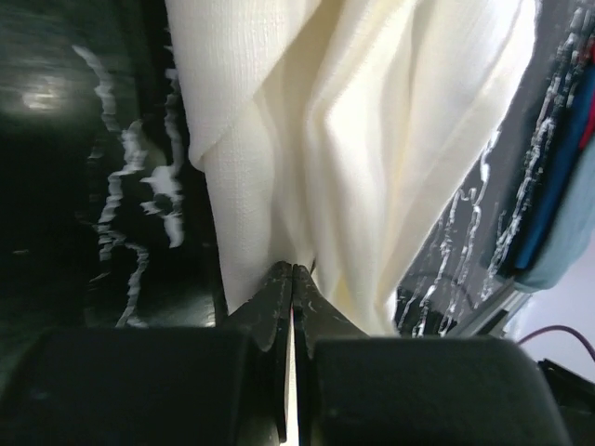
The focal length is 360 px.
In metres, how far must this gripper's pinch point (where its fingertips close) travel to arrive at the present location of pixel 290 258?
0.007

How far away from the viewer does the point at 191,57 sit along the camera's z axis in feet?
0.307

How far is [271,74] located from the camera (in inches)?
4.65

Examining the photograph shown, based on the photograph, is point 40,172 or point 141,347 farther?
point 40,172

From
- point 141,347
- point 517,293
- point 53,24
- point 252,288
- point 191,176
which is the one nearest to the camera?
point 141,347

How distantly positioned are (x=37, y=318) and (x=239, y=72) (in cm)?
8.4

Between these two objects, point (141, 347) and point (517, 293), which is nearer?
point (141, 347)

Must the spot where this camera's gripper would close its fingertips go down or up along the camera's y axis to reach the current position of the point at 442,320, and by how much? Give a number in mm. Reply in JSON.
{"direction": "down", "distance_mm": 70}

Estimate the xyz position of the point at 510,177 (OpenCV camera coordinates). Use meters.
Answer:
(0.203, -0.047, 0.345)

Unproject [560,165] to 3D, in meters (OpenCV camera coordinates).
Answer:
(0.307, -0.071, 0.421)

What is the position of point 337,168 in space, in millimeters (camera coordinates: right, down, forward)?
(14, -21, 129)

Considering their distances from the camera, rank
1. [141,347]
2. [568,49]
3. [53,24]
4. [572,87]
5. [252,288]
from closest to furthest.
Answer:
[141,347] < [53,24] < [252,288] < [568,49] < [572,87]

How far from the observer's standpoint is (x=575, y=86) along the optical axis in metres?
0.402

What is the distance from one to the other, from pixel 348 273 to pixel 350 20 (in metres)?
0.091

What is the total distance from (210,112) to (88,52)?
3.1cm

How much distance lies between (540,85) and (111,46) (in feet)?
1.162

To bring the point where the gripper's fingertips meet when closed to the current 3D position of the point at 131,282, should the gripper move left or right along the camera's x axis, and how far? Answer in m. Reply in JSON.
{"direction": "left", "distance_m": 0.049}

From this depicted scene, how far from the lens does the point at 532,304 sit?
703 millimetres

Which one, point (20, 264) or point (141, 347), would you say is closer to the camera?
point (141, 347)

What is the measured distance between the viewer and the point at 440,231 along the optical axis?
0.874ft

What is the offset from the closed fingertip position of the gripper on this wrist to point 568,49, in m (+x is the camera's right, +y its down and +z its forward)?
(0.255, -0.185, 0.188)

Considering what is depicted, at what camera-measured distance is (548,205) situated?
43.5 cm

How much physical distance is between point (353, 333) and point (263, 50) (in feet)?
0.255

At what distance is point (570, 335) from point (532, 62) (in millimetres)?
598

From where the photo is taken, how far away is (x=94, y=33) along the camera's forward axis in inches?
3.25

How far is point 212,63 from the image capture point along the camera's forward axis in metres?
0.094

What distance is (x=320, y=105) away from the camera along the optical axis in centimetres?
12.9
